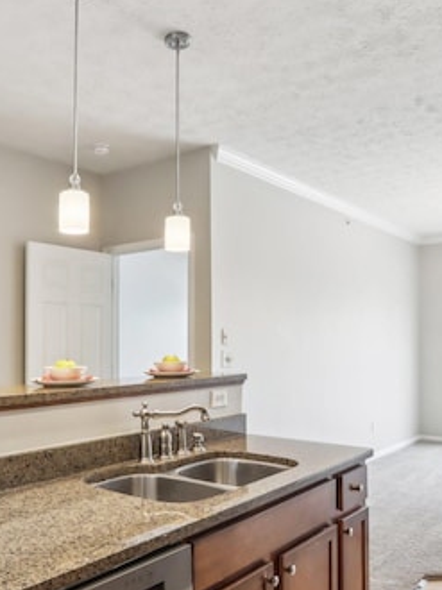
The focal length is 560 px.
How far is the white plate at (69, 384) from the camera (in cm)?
205.9
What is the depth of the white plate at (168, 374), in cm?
250.1
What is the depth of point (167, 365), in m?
2.527
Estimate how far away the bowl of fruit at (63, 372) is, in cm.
209.8
